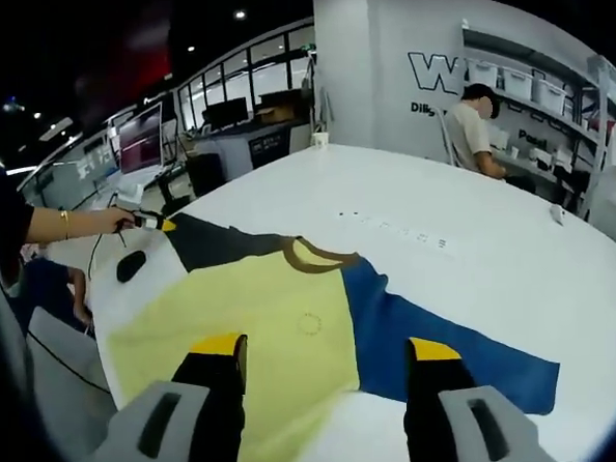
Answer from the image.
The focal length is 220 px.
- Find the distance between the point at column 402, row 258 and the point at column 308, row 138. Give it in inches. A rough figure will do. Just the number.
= 95
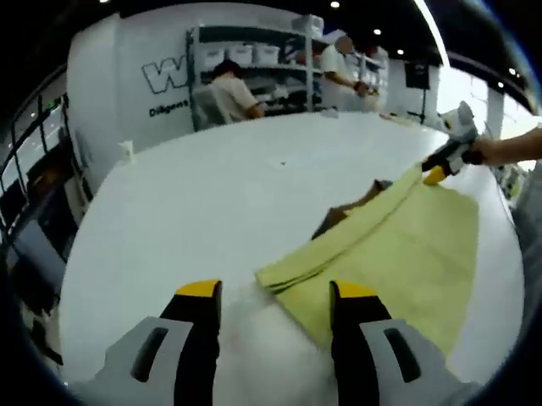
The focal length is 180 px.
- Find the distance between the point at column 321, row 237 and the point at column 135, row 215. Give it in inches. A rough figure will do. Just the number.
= 12
